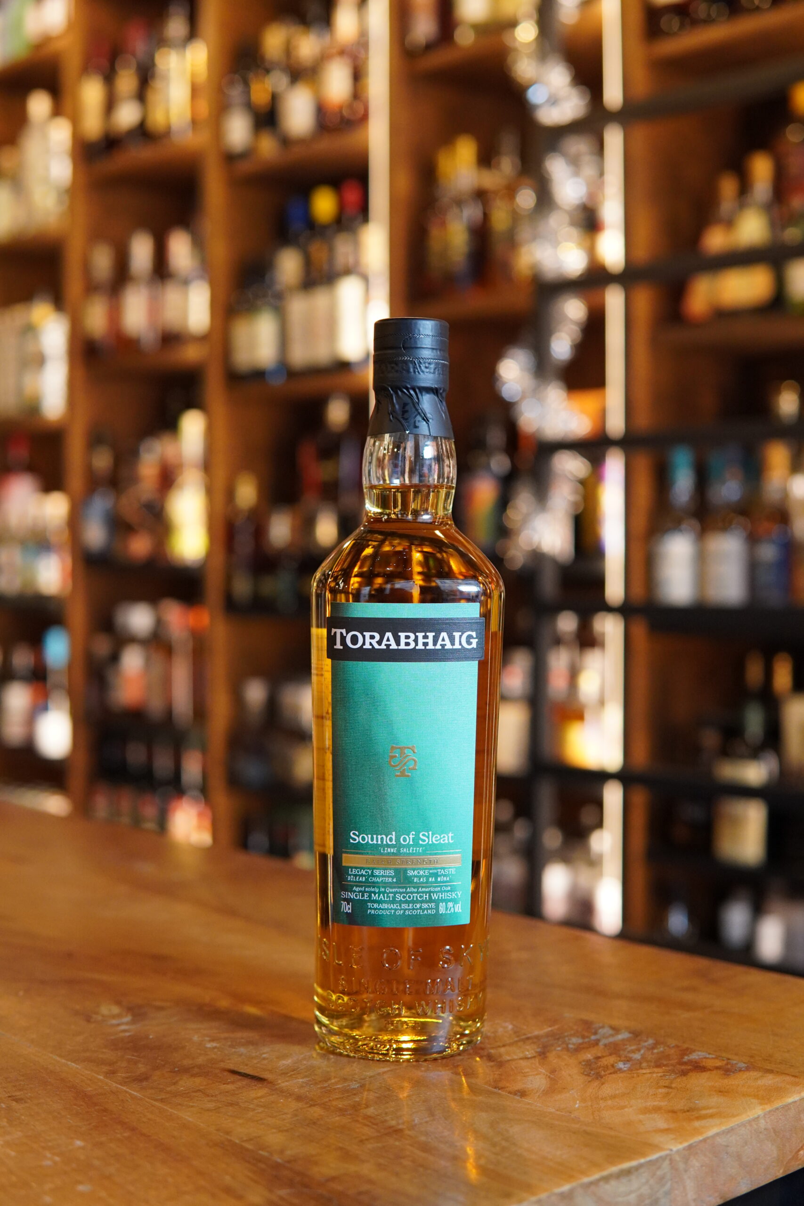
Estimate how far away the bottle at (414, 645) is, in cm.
61.5
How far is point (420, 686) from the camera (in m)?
0.576
